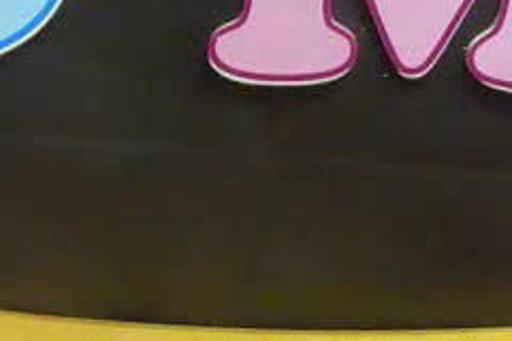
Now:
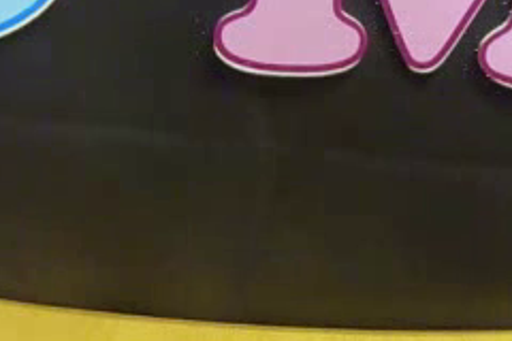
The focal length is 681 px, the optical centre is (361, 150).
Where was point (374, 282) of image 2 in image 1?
[372, 284]
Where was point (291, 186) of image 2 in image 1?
[287, 192]
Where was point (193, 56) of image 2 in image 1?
[188, 68]
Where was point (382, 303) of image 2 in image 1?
[381, 304]
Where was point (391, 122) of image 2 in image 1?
[383, 127]
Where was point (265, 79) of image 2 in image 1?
[259, 89]
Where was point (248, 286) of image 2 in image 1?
[249, 291]
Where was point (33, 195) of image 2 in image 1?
[35, 207]
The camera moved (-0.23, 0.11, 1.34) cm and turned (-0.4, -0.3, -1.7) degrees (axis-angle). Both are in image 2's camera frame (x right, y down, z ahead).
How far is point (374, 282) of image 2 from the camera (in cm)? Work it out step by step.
Match in image 1: (372, 284)
Lens distortion: too large to triangulate
Depth ~ 61.6 cm
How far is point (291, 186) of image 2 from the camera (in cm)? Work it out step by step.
Match in image 1: (287, 192)
Lens distortion: too large to triangulate
Depth ~ 56.3 cm
